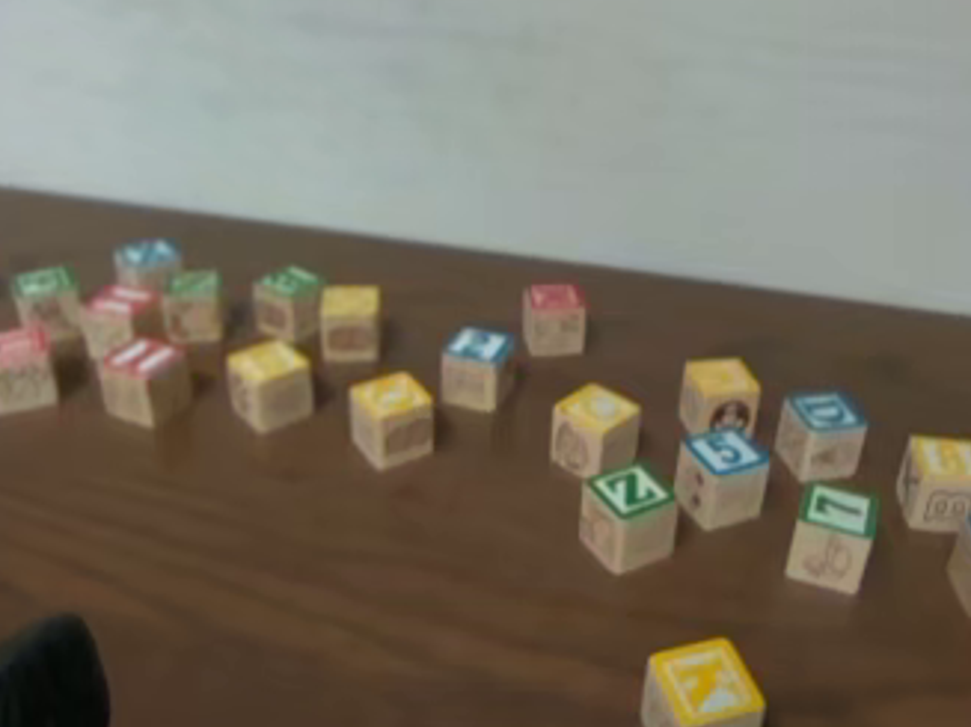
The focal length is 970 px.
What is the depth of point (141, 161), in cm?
67.7
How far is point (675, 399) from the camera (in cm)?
51.3
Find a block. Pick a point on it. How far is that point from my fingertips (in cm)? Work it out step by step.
Where the fingertips would meet: at (567, 693), depth ≈ 9.5 cm
Block: at (702, 713), depth ≈ 30.6 cm
Ahead = object depth - fingertip depth = 30.6 - 9.5 = 21.1 cm
Right of the fingertips ≈ 4.2 cm
Down from the fingertips ≈ 8.4 cm
Total distance = sqrt(ahead^2 + right^2 + down^2) = sqrt(21.1^2 + 4.2^2 + 8.4^2) = 23.1 cm
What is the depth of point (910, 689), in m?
0.355
